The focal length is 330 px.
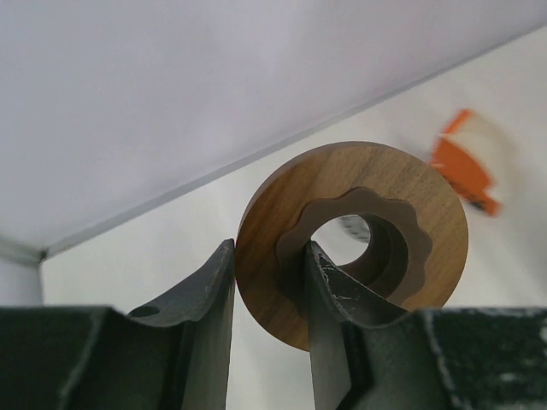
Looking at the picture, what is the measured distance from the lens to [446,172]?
1.672ft

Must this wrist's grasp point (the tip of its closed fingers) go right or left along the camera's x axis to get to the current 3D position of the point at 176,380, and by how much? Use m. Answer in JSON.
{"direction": "left", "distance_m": 0.017}

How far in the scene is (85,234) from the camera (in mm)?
635

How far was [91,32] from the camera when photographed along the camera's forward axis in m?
0.36

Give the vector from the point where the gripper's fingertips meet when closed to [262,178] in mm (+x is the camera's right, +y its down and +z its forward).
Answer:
(-23, -72, 465)

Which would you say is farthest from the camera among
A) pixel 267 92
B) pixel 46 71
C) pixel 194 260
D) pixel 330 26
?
pixel 194 260

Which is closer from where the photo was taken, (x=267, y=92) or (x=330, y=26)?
(x=330, y=26)

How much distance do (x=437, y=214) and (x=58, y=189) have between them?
1.873ft

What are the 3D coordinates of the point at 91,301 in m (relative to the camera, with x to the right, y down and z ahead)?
(-0.318, 0.163, 0.571)

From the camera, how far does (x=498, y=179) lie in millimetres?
452

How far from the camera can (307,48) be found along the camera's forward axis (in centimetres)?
48.6

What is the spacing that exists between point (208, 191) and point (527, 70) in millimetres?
631

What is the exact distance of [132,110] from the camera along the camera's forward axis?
45.8cm

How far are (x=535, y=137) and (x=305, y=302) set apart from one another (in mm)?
610

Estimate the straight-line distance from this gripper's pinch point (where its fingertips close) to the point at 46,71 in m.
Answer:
0.38

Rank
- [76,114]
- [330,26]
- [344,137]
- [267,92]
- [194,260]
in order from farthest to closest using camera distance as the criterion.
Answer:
1. [344,137]
2. [194,260]
3. [267,92]
4. [330,26]
5. [76,114]

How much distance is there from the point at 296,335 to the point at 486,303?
1.432 feet

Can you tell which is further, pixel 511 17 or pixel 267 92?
pixel 511 17

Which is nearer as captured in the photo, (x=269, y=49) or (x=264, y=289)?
(x=264, y=289)

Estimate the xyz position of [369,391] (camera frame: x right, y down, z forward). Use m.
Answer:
(0.017, 0.034, 0.061)

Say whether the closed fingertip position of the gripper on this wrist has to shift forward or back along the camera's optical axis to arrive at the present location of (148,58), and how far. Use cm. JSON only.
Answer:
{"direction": "forward", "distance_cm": 25.5}

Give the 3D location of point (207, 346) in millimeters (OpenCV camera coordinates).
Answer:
(-17, 34, 82)

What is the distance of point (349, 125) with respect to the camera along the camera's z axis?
62.9cm

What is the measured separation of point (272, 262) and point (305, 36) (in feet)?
1.39

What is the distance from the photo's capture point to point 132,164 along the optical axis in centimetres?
54.5

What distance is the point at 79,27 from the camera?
34.8 cm

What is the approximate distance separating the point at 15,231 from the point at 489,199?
765 millimetres
